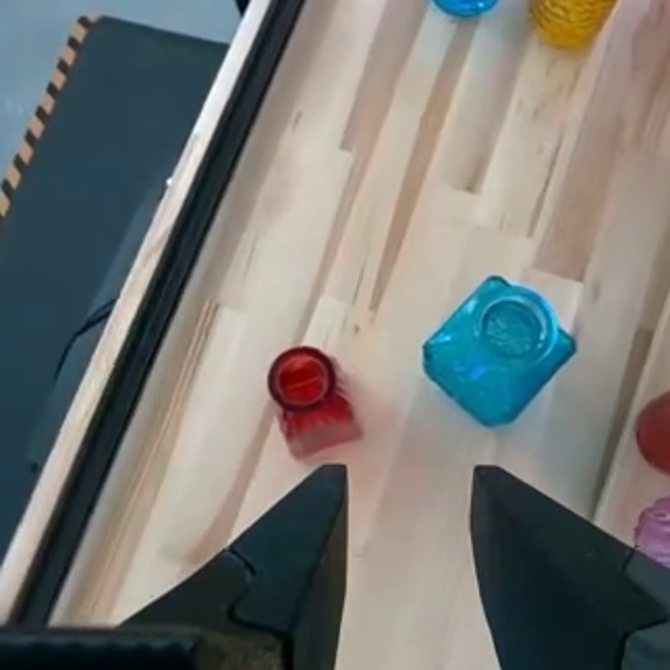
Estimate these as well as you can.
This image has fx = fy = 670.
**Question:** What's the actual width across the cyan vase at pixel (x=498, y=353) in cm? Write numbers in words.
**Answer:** eight centimetres

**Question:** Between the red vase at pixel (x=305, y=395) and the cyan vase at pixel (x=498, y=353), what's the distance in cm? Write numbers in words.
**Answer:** eleven centimetres

